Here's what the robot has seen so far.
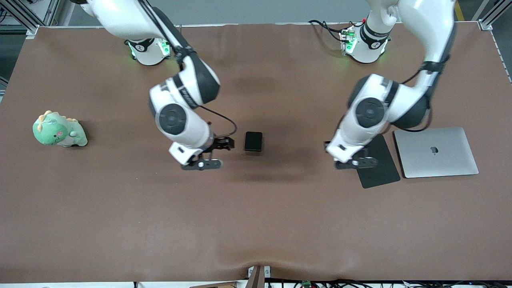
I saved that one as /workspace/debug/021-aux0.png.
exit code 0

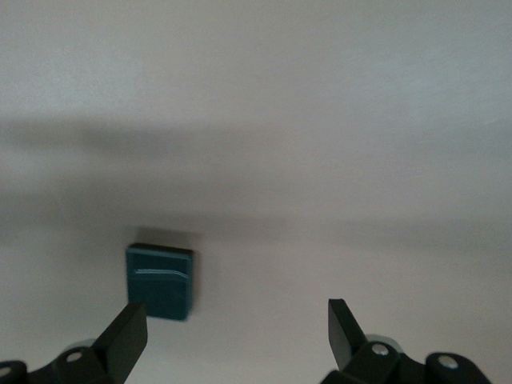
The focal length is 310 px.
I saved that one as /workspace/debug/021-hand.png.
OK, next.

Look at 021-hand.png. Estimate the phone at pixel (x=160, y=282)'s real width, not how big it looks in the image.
7.3 cm.

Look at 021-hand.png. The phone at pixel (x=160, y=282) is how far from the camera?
33.4 cm.

